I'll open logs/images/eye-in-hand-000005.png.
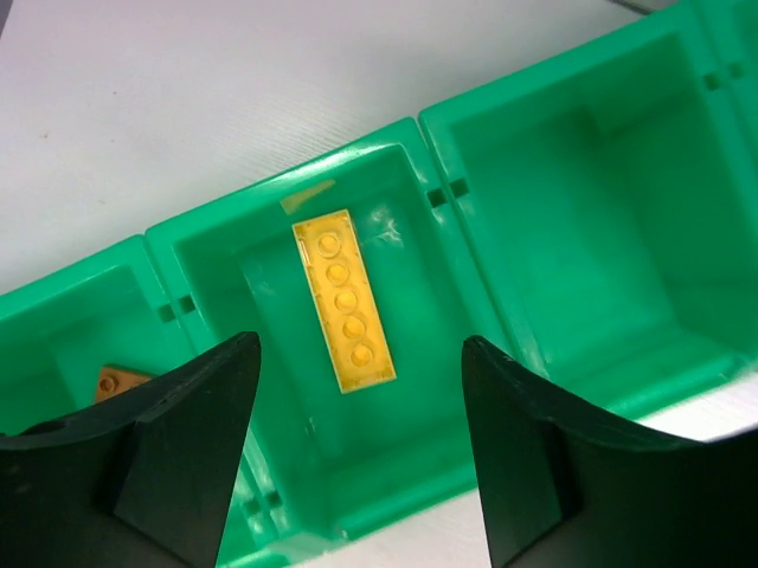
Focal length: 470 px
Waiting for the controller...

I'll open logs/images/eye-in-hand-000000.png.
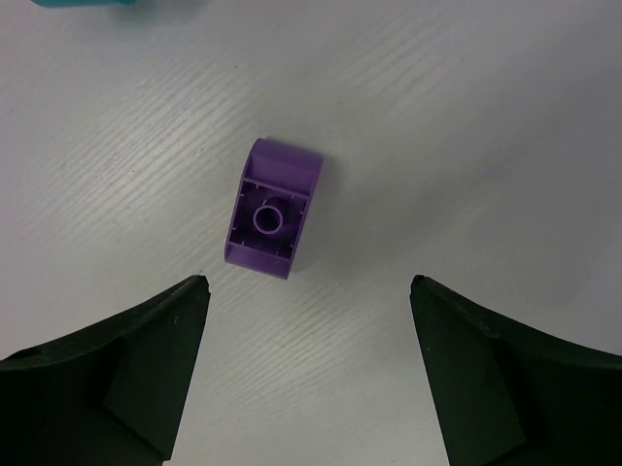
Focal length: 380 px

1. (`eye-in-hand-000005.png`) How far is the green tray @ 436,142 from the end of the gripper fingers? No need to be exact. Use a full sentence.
From the end effector fingertips to the green tray @ 436,142 it is 88 millimeters.
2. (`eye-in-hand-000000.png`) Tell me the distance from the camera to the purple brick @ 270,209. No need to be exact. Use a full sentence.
From where the picture was taken, the purple brick @ 270,209 is about 172 millimeters away.
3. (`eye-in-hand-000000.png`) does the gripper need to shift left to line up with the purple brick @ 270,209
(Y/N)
Y.
